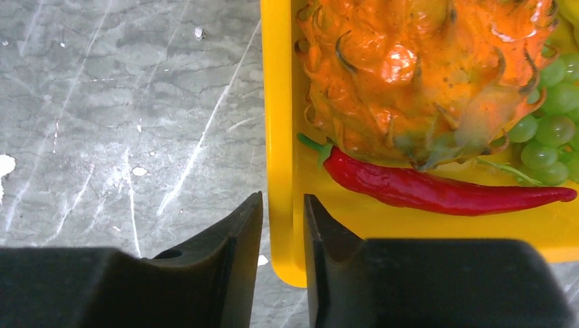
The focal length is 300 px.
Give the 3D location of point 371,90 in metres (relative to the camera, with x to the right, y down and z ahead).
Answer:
(0.025, -0.024, 0.099)

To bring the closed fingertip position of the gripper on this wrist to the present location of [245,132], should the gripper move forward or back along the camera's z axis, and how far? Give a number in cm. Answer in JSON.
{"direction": "forward", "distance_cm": 4.2}

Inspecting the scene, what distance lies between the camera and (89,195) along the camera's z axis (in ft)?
0.63

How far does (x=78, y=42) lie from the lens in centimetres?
16.5

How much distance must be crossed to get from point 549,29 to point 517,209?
0.12 meters

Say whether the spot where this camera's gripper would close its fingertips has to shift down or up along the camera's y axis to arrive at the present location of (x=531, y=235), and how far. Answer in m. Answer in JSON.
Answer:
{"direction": "down", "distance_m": 0.025}

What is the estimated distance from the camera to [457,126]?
95 millimetres

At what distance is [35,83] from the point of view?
0.17m

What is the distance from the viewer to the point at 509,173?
19.7 centimetres

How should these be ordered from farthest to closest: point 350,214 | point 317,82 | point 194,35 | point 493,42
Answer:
point 350,214
point 194,35
point 317,82
point 493,42

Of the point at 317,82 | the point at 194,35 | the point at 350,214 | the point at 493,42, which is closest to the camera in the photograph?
the point at 493,42

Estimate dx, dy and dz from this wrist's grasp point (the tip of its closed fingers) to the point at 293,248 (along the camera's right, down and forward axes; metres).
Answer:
(0.005, 0.025, 0.002)

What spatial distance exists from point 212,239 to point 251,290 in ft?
0.16

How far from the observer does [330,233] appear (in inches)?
3.57

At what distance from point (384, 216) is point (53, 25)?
0.22 m

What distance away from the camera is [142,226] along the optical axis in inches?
8.04

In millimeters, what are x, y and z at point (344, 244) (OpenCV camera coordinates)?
(14, 22, 81)

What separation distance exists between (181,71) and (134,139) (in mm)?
52

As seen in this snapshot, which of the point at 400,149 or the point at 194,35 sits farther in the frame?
the point at 194,35

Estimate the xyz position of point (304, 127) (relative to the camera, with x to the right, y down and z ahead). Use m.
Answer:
(0.006, -0.021, 0.179)

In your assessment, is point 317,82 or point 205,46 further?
point 205,46

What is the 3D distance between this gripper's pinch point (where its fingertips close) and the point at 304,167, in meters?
0.05

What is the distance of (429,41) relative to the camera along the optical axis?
0.09 m

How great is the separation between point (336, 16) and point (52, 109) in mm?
175

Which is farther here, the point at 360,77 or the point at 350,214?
the point at 350,214

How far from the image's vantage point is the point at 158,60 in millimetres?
172

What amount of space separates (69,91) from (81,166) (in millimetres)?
46
